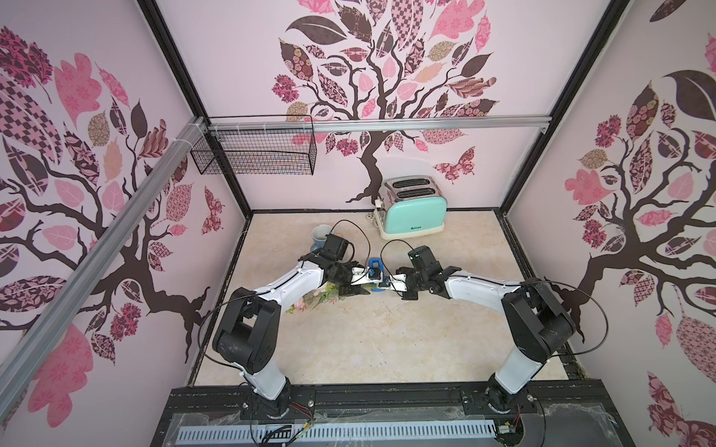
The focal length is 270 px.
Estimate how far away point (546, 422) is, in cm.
70.6
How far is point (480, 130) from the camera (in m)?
0.997
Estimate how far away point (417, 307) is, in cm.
93.9
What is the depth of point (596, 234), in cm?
79.1
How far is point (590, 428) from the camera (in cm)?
73.1
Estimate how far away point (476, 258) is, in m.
1.070
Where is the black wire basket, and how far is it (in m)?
(214, 152), 0.980 m
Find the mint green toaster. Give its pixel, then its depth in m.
(414, 206), 1.010 m
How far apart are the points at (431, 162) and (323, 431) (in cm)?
98.3
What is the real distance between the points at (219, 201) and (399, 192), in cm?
70.1
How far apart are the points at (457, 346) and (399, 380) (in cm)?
22.0
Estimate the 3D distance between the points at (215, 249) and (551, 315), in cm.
105.2
